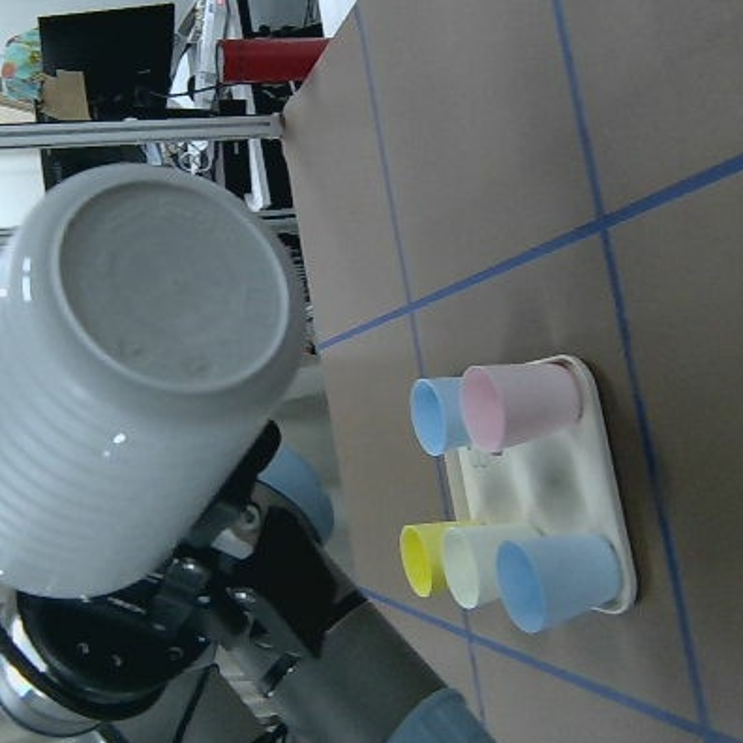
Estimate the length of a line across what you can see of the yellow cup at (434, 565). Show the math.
Physical size ≈ 7.2 cm
Edge pixels: (434, 522), (434, 591)
Size in pixels = 591 − 522 = 69 px
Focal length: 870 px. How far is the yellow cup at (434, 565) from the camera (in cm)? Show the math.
Depth = focal length × physical size ÷ size in pixels = 870 × 7.2 ÷ 69 = 90.8 cm
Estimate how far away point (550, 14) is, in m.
0.724
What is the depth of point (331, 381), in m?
1.407
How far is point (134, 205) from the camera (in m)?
0.261
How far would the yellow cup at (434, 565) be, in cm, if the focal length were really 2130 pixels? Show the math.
Depth = focal length × physical size ÷ size in pixels = 2130 × 7.2 ÷ 69 = 222.3 cm
